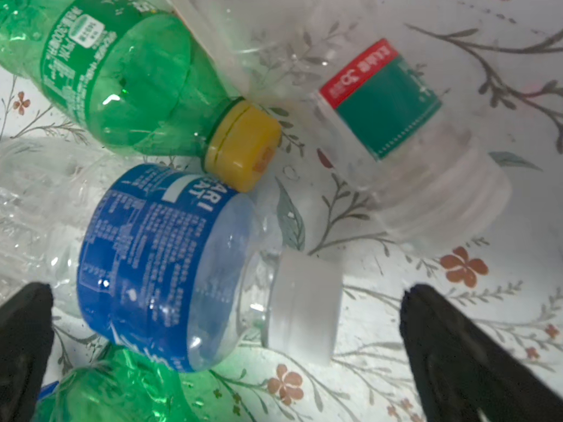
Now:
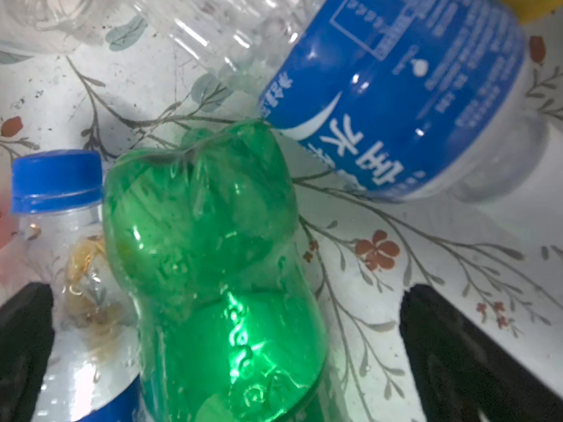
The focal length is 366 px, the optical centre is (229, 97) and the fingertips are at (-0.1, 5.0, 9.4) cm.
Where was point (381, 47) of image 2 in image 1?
[110, 287]
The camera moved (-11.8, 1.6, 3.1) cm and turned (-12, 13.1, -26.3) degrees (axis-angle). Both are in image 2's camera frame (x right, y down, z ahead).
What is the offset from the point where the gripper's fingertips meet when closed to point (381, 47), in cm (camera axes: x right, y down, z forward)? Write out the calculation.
Same point in image 1: (110, 287)
Lens distortion: small
With the camera's turn undone = (110, 287) rotated by (12, -13.1, 26.3) degrees = (-39, 124)
Disparity in x = -39 - 381 = -420 px
Pixels from centre = -39 - 229 = -268 px
Depth = (focal length · move right - pixels from centre · move ahead) / disparity = (366 · (-11.8) - (-268) · 3.1) / (-420) = (-4318.8 - (-830.8)) / (-420) = -3488 / (-420) = 8.3 cm
Right of the camera = (x - centre x) · depth / focal length = (381 - 229) · 8.3 / 366 = 3.4 cm
Down from the camera = (y - centre y) · depth / focal length = (47 - 97) · 8.3 / 366 = -1.1 cm
From the fingertips = (right, down, depth) - fingertips = (3.4, -1.1, 8.3) - (-0.1, 5.0, 9.4) = (3.5, -6.1, -1.1) cm
Between the fingers? no
